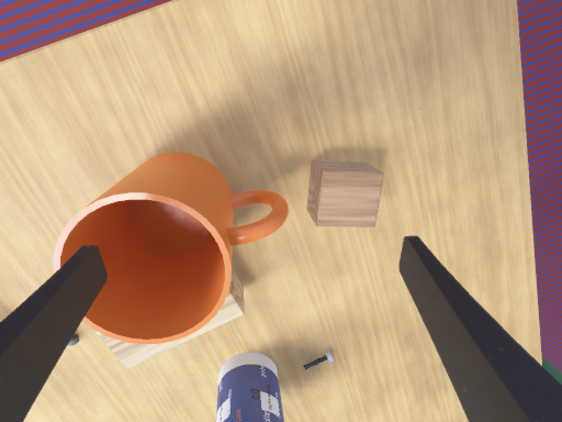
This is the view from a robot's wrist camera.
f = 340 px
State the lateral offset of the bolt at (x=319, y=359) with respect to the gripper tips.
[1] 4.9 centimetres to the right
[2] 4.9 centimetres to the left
1
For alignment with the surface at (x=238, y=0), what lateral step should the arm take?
1.5 centimetres to the left.
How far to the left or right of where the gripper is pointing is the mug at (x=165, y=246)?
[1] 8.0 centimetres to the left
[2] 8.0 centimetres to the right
1
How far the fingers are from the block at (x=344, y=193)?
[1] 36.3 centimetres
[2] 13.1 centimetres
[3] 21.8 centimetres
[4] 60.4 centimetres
2
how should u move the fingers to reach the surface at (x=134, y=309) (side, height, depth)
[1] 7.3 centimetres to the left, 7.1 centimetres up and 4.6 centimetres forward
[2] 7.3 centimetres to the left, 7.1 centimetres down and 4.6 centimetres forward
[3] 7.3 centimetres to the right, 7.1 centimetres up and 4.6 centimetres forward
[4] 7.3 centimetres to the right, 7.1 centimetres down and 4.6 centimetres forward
2
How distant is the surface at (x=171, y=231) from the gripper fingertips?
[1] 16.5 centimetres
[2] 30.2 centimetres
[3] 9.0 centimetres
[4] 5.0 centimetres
1
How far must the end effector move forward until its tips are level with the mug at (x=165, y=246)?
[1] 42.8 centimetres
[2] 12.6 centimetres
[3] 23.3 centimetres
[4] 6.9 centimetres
2
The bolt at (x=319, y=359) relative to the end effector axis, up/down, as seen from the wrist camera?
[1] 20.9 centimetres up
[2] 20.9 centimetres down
2
